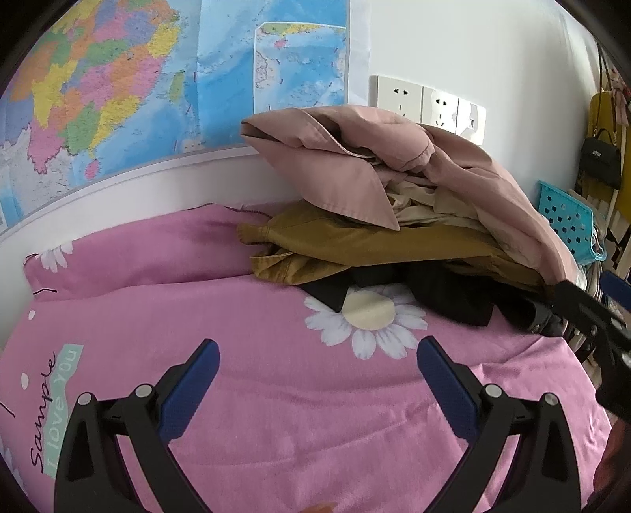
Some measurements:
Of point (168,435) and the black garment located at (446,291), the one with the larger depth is the black garment located at (446,291).
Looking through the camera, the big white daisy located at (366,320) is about 265 mm away.
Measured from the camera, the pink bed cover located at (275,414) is 178 mm away.
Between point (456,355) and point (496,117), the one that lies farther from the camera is point (496,117).
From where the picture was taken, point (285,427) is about 168 mm away.
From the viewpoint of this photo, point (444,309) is 259 mm away.
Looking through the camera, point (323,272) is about 286 mm away.
